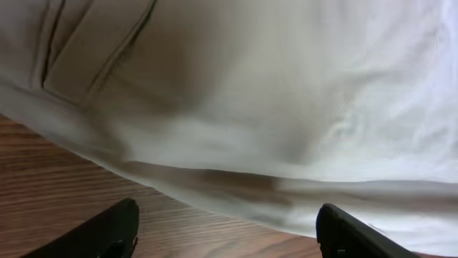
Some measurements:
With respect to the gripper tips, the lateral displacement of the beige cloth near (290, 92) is 1.4 inches to the right.
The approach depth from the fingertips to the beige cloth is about 2.4 inches.
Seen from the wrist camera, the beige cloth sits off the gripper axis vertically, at 1.3 inches up.
